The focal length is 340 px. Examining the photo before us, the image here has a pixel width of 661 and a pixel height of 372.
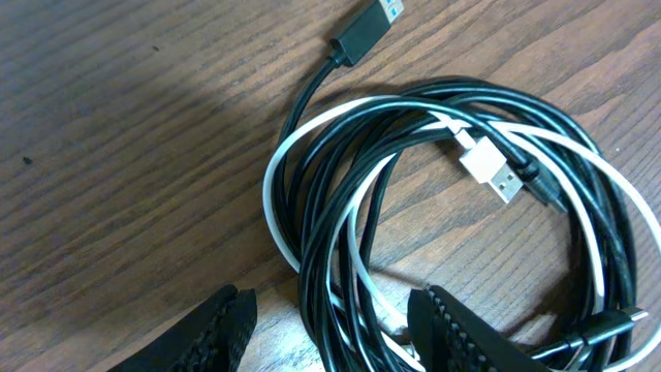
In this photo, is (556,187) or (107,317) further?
(556,187)

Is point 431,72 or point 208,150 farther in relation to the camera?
point 431,72

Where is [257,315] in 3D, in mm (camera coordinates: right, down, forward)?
(-30, 51, 132)

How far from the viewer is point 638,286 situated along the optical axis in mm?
166

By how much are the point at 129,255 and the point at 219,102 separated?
0.225 feet

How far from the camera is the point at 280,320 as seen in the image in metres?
0.133

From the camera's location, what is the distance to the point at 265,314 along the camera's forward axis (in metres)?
0.133

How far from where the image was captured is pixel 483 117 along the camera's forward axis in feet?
0.468

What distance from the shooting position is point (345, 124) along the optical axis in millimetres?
136

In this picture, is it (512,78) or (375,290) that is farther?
(512,78)

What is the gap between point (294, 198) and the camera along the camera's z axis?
13.7 cm

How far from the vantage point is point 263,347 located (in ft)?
0.431

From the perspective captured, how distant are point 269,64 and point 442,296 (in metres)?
0.113

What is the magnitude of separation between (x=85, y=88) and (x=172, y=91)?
0.105 feet

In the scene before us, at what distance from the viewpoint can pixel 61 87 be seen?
127 millimetres

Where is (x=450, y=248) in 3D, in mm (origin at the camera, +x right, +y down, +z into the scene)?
(52, 28, 149)

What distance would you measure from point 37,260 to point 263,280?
81mm

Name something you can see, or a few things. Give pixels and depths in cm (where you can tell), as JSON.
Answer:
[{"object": "white plug", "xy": [494, 173], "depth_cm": 13.3}, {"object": "black cable", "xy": [326, 236]}, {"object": "black plug", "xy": [368, 29], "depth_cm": 14.3}]
